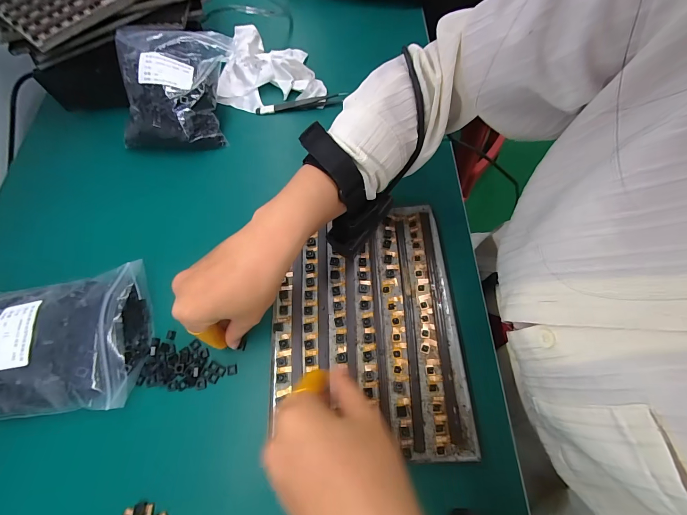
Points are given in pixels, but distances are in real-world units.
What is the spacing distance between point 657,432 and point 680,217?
4.25 inches

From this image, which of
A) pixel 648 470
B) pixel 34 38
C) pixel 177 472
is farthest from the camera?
pixel 34 38

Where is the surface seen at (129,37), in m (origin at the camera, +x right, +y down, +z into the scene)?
(-0.273, -0.280, 0.400)

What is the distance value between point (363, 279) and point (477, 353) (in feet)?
0.452

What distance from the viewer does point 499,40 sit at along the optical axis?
21.4cm

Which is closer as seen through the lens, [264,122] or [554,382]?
[554,382]

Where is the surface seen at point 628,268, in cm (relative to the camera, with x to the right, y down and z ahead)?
(15.8, 0.6, 17.3)

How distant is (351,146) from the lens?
0.246 meters

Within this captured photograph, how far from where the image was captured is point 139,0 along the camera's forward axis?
39.1 centimetres

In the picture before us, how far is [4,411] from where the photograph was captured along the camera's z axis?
27.3 cm

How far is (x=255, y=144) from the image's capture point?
0.413m

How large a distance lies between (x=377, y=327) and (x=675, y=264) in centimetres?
21.4

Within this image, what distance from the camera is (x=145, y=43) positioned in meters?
0.403

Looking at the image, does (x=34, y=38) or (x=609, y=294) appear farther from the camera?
(x=34, y=38)

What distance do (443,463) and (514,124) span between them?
0.294 meters

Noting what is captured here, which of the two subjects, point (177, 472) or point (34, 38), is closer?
point (177, 472)

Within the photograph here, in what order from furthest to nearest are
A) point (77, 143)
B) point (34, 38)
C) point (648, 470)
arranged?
point (77, 143)
point (34, 38)
point (648, 470)

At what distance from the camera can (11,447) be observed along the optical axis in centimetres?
32.2

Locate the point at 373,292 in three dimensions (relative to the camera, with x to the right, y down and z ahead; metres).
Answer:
(0.031, 0.036, 0.324)

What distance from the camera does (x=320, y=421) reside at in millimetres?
184

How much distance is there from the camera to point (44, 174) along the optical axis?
48.1cm

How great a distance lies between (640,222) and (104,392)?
415mm

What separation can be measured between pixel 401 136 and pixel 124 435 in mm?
390
